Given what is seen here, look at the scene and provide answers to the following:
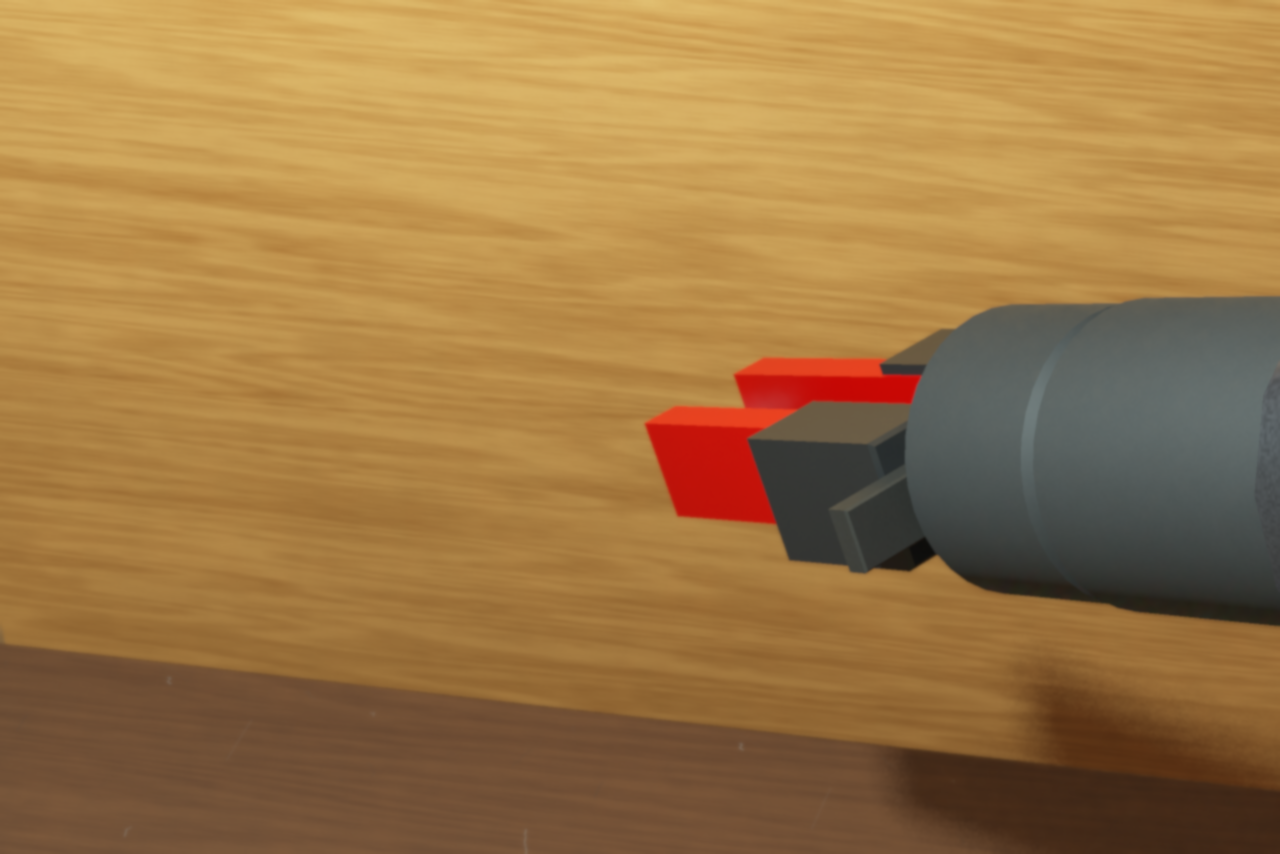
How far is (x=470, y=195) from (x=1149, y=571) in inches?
13.73

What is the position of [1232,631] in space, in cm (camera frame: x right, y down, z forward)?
(18.4, 6.4, 101.2)

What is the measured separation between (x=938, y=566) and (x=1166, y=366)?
404mm

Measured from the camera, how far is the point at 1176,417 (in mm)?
600

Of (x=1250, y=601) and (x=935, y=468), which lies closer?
(x=1250, y=601)

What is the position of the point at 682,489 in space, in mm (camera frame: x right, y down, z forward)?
(10, 14, 753)

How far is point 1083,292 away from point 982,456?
279mm

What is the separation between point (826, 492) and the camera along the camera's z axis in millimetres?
688

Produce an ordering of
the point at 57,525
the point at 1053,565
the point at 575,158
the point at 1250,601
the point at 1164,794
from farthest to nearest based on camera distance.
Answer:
the point at 57,525 > the point at 1164,794 > the point at 575,158 > the point at 1053,565 > the point at 1250,601

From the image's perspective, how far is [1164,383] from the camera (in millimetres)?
607

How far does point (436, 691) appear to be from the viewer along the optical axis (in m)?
1.091

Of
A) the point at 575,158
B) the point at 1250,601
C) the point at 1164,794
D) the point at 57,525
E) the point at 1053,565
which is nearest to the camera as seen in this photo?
the point at 1250,601

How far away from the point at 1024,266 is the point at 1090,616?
0.152m

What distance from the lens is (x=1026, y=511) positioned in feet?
2.090

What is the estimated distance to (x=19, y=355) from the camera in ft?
3.271

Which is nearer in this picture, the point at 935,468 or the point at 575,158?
the point at 935,468

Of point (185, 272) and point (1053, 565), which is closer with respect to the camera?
point (1053, 565)

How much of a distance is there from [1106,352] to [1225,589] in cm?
5.3

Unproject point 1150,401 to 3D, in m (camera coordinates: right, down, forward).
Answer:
(0.095, -0.005, 0.607)

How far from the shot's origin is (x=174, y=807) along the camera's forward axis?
0.967 metres

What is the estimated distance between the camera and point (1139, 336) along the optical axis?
622 millimetres

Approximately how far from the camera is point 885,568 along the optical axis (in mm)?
683

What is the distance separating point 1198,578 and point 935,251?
1.032 feet
